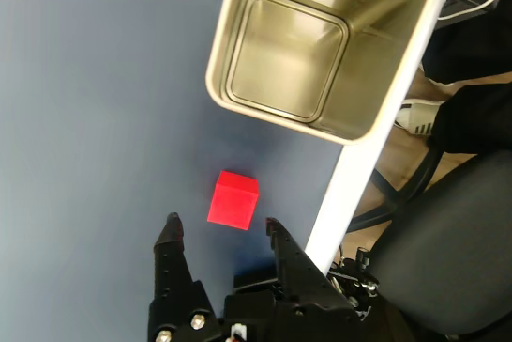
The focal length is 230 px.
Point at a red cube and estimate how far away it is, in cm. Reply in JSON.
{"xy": [233, 199], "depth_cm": 17.1}
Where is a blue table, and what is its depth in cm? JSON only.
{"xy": [60, 111], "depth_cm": 18.7}
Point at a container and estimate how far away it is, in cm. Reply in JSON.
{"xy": [323, 35], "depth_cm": 17.4}
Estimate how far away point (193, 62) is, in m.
0.182
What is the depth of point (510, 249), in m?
0.434
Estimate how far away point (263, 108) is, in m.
0.187
